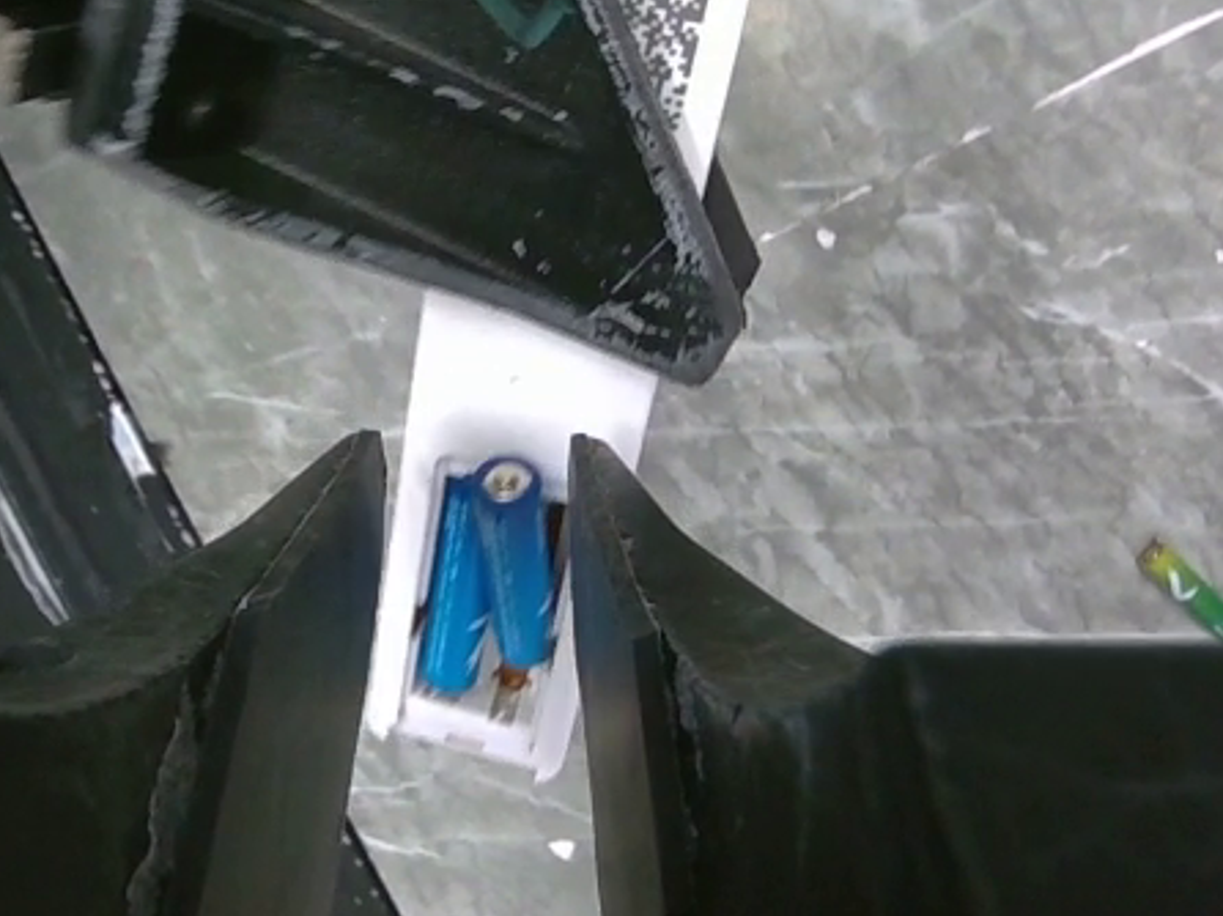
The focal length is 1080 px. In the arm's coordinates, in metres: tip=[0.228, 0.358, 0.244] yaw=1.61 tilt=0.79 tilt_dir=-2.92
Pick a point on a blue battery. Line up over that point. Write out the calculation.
Blue battery: at (448, 670)
Where the gripper would land: (487, 440)
Error right in the picture ≈ -0.010 m
Error up in the picture ≈ -0.042 m
Picture right, in the arm's axes = (cos(yaw), sin(yaw)) = (cos(1.61), sin(1.61)) = (-0.039, 0.999)
Picture up, in the arm's axes = (-sin(yaw), cos(yaw)) = (-0.999, -0.039)
Move = error right · picture right + error up · picture up = -0.010 · (-0.039, 0.999) + (-0.042) · (-0.999, -0.039) = (0.042, -0.008) m
Target = tip + move = (0.228, 0.358) + (0.042, -0.008) = (0.270, 0.350) m
Length of the move = √(0.042² + (-0.008)²) = 0.043 m
Lined up before moving (within 0.02 m)? 0.043 ≥ 0.02, so no
